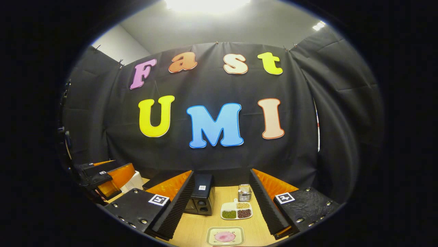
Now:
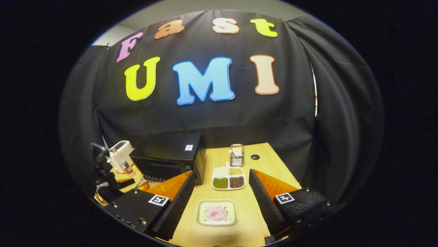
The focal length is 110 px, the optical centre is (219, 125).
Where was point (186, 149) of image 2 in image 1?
[199, 188]
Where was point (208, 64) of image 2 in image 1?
[220, 110]
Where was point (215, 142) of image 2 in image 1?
[224, 182]
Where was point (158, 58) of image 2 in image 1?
[172, 97]
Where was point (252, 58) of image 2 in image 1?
[259, 102]
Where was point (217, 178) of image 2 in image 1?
[226, 210]
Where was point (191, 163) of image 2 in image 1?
[205, 200]
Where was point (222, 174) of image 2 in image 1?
[230, 208]
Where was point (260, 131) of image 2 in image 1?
[266, 171]
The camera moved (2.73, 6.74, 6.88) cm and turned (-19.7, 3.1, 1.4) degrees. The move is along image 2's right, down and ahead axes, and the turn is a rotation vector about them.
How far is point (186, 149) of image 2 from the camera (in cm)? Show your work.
Match in image 1: (199, 188)
Lens distortion: too large to triangulate
Depth by eye ≈ 43.6 cm
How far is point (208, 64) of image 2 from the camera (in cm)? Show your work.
Match in image 1: (220, 110)
Lens distortion: too large to triangulate
Depth by eye ≈ 54.1 cm
